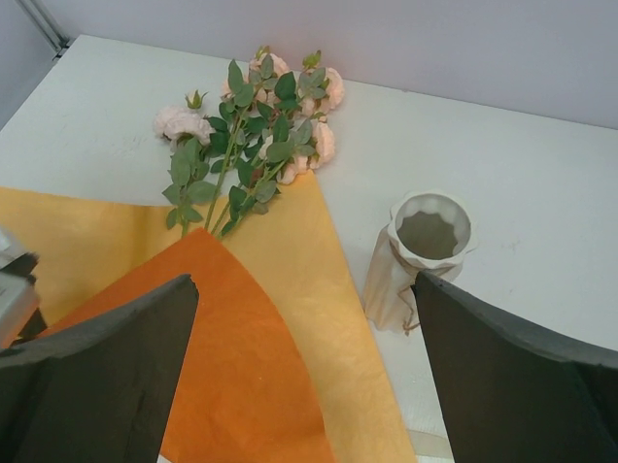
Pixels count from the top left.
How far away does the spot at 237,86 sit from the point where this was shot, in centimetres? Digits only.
63.5
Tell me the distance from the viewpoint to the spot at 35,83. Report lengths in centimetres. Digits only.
81.0
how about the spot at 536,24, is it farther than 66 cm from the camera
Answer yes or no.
no
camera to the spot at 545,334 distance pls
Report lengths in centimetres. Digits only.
8.6
